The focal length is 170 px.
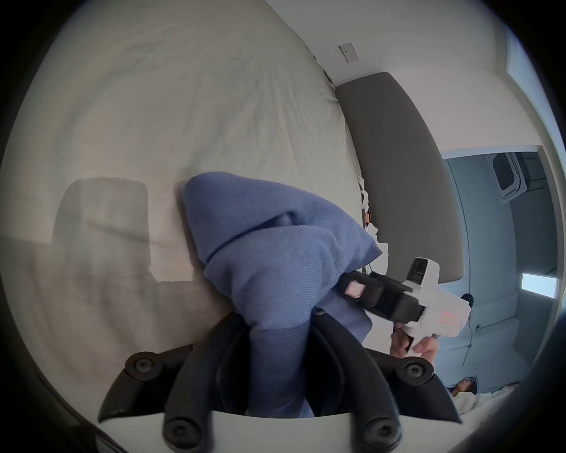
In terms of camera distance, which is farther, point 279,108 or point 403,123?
point 403,123

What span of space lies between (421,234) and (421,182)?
261mm

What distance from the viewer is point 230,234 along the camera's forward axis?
0.086 metres

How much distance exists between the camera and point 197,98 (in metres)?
0.091

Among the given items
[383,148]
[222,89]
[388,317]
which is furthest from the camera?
[383,148]

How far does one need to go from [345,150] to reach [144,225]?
25.11 inches

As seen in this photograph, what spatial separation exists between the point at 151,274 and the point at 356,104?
133.1cm

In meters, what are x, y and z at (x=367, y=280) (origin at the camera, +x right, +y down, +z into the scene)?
(0.104, 0.066, 0.183)

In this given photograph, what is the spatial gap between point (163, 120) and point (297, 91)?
30.3 centimetres

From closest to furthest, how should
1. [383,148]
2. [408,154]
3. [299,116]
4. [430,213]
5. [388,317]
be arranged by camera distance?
1. [388,317]
2. [299,116]
3. [430,213]
4. [408,154]
5. [383,148]

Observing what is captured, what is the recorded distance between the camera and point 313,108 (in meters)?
0.325

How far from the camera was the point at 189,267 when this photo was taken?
0.284 feet

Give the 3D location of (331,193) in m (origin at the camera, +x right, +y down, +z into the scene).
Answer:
(0.092, -0.066, 0.309)

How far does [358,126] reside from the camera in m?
0.873

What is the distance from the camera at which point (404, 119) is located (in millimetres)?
687

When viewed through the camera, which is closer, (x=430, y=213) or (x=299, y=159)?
(x=299, y=159)

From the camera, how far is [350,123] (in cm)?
90.8

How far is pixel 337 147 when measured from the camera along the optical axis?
45.0 centimetres

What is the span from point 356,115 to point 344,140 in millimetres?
545

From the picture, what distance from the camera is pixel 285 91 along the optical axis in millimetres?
218

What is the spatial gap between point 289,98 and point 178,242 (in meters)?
0.272

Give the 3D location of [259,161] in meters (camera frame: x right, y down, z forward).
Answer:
(-0.021, -0.060, 0.145)

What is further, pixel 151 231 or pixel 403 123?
pixel 403 123
